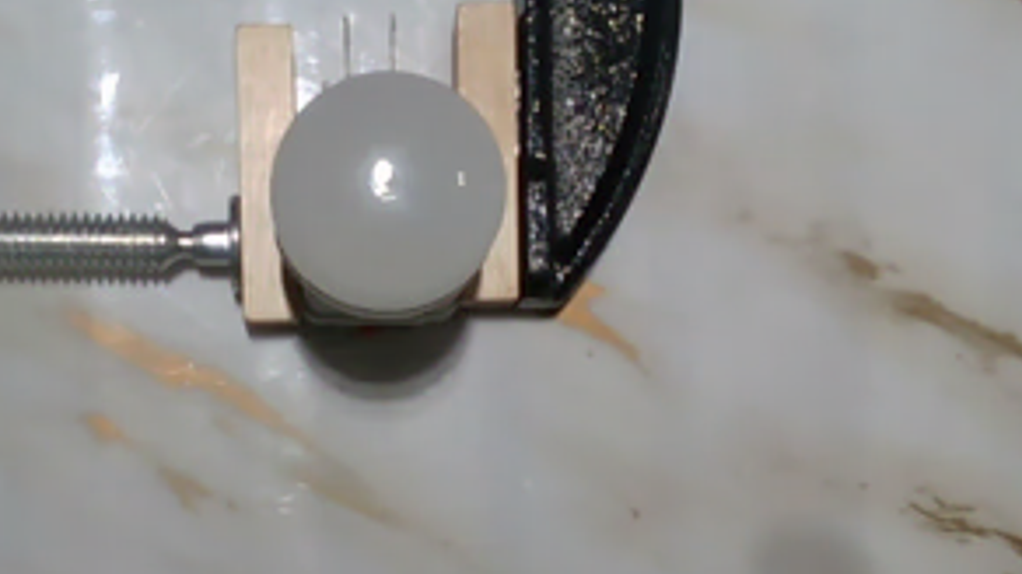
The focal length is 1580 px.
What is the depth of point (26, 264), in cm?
41.4
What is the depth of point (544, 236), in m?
0.406
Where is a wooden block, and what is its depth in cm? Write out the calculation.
Position in the image: (264, 40)
Opposite edges: (267, 26), (267, 323)
Apparent span = 323 - 26 = 297 px
Physical span ≈ 7.6 cm
Distance = focal length · physical span / apparent span = 1580 · 7.6 / 297 = 40.4 cm
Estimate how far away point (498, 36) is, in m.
0.403
